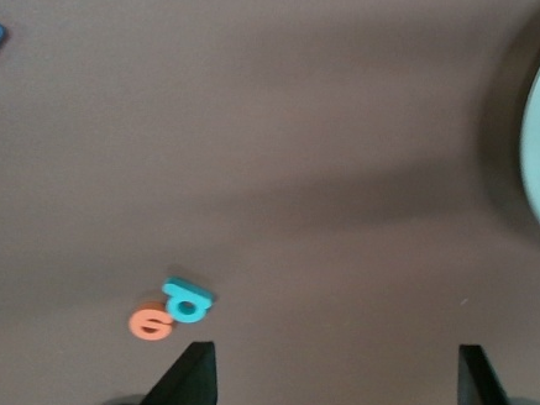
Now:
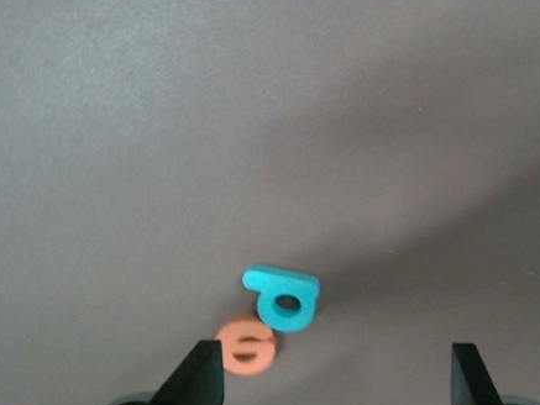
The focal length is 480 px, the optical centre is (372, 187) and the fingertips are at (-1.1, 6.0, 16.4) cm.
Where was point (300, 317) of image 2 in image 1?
[193, 316]
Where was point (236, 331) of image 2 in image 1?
[148, 314]
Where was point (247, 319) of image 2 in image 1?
[158, 309]
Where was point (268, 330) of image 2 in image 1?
[170, 318]
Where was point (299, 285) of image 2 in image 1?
[198, 299]
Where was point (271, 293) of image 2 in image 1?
[179, 298]
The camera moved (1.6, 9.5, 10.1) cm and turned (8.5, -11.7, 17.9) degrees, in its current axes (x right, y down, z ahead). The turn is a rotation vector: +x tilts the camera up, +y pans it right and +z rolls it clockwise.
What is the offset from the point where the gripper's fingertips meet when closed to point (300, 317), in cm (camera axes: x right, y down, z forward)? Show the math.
Same point in image 1: (193, 316)
Lens distortion: small
Corrected for the turn = (193, 316) rotated by (-8.5, 11.7, -17.9) degrees = (349, 423)
Disparity in y = 423 - 317 = 106 px
Pixels from centre = 423 - 187 = 236 px
Depth = (focal length * move down - pixels from centre * move ahead) / disparity = (480 * 9.5 - 236 * 10.1) / 106 = (4560 - 2383.6) / 106 = 2176.4 / 106 = 20.5 cm
Right of the camera = (x - centre x) * depth / focal length = (300 - 372) * 20.5 / 480 = -3.1 cm
Down from the camera = (y - centre y) * depth / focal length = (317 - 187) * 20.5 / 480 = 5.6 cm
From the fingertips = (right, down, depth) - fingertips = (-3.1, 5.6, 20.5) - (-1.1, 6.0, 16.4) = (-2.0, -0.4, 4.1) cm
Would closing now pinch that exact spot? no
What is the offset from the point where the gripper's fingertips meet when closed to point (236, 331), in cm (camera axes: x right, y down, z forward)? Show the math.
Same point in image 1: (148, 314)
Lens distortion: small
Corrected for the turn = (148, 314) rotated by (-8.5, 11.7, -17.9) degrees = (307, 431)
Disparity in y = 431 - 331 = 100 px
Pixels from centre = 431 - 187 = 244 px
Depth = (focal length * move down - pixels from centre * move ahead) / disparity = (480 * 9.5 - 244 * 10.1) / 100 = (4560 - 2464.4) / 100 = 2095.6 / 100 = 21.0 cm
Right of the camera = (x - centre x) * depth / focal length = (236 - 372) * 21.0 / 480 = -6.0 cm
Down from the camera = (y - centre y) * depth / focal length = (331 - 187) * 21.0 / 480 = 6.3 cm
From the fingertips = (right, down, depth) - fingertips = (-6.0, 6.3, 21.0) - (-1.1, 6.0, 16.4) = (-4.9, 0.3, 4.6) cm
Would closing now pinch that exact spot? no
